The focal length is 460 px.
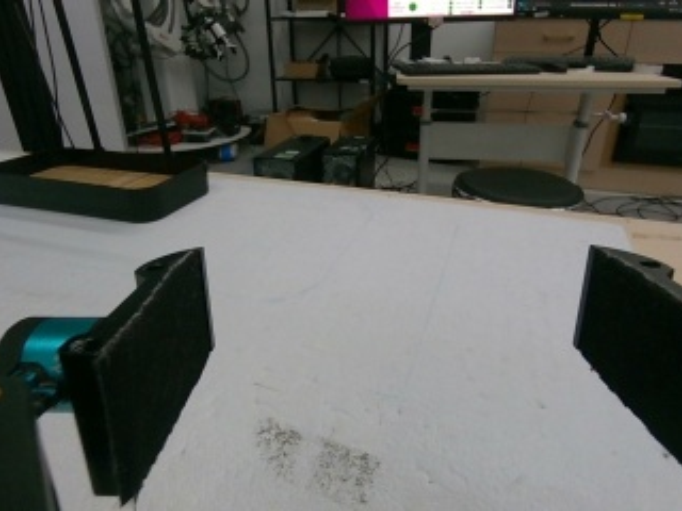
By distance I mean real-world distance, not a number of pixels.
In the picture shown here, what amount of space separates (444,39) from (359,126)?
71.0cm

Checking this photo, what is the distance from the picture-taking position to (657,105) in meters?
2.17

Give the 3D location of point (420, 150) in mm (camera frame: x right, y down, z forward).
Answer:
(322, -425, 1866)

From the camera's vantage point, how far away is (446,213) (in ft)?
1.31

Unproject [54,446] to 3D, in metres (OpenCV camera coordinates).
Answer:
(-0.114, 0.076, 0.184)

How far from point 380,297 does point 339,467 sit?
12.2cm

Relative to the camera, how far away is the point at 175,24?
290.3 cm

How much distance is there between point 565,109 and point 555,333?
7.906 ft

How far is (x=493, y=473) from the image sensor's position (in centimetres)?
17.0

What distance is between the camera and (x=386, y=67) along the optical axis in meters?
3.12

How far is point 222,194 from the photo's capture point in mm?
452

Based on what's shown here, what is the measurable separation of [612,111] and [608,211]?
506 millimetres

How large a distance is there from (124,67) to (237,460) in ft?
9.77

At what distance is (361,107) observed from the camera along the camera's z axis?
2786 millimetres

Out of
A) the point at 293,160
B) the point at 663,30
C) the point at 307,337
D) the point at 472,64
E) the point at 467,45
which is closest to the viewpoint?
the point at 307,337

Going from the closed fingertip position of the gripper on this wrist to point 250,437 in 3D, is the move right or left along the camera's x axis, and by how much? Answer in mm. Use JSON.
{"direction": "left", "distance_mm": 46}

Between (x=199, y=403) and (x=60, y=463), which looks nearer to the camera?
(x=60, y=463)

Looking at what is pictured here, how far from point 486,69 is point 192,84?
7.679 feet

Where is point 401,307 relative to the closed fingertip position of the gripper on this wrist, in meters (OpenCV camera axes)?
(0.026, 0.024, 0.157)

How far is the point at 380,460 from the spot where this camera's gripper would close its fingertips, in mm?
96

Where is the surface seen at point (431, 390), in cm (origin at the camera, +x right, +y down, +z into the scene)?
(4.1, 6.1, 20.9)

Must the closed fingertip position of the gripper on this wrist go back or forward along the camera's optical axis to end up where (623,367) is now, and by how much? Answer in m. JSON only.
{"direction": "back", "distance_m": 0.024}

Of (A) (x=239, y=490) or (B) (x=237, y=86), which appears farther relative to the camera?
(B) (x=237, y=86)

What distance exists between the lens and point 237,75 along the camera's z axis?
3.34m

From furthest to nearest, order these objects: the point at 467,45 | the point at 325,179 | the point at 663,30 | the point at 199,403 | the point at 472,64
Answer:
the point at 467,45 → the point at 663,30 → the point at 325,179 → the point at 472,64 → the point at 199,403

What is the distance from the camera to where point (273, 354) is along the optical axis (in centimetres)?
23.3
